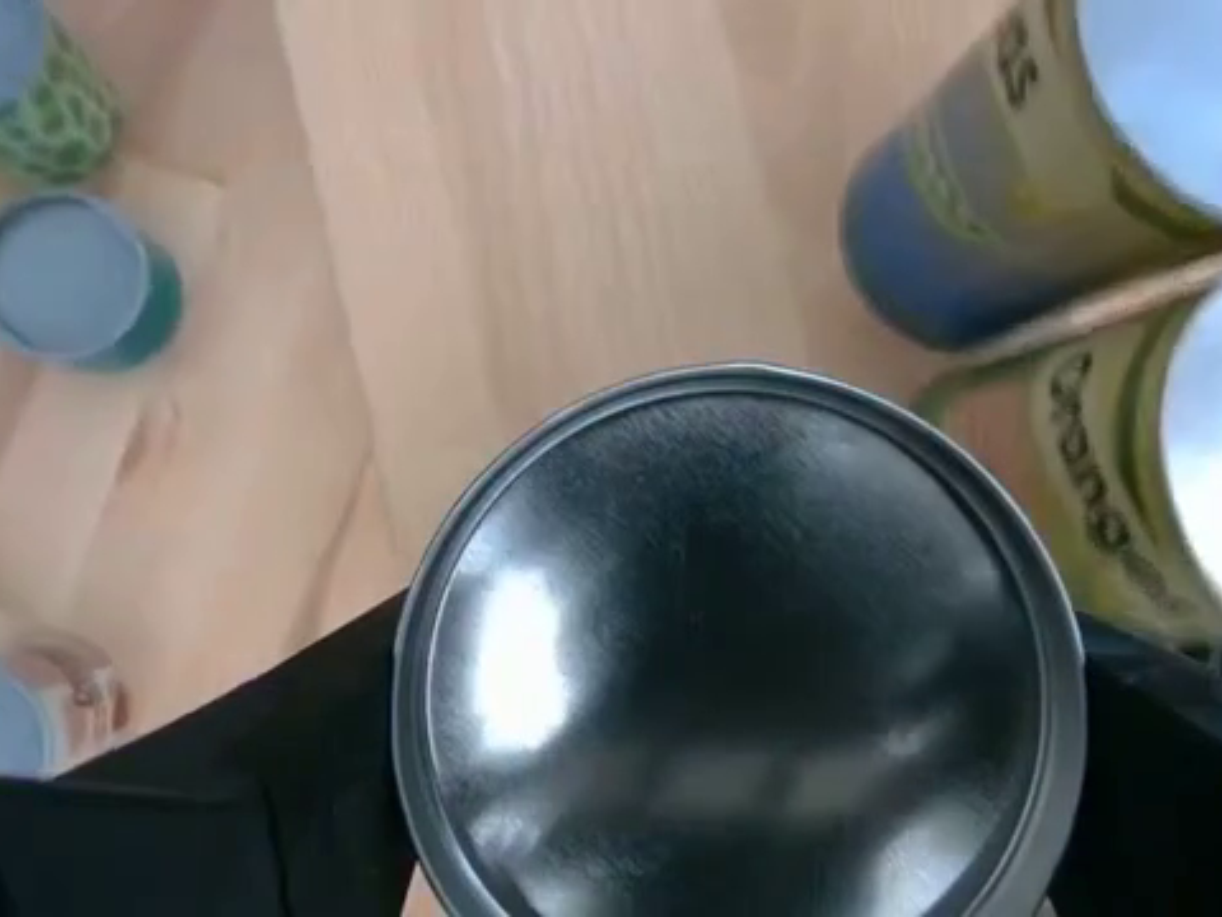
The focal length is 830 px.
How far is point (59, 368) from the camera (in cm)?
33.1
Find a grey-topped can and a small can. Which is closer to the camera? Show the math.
Grey-topped can: pixel (70, 276), depth ≈ 30.9 cm
Small can: pixel (8, 714), depth ≈ 27.3 cm
Compare the depths: 27.3 < 30.9
Closer: small can
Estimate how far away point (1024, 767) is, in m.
0.077
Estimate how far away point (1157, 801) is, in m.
0.070
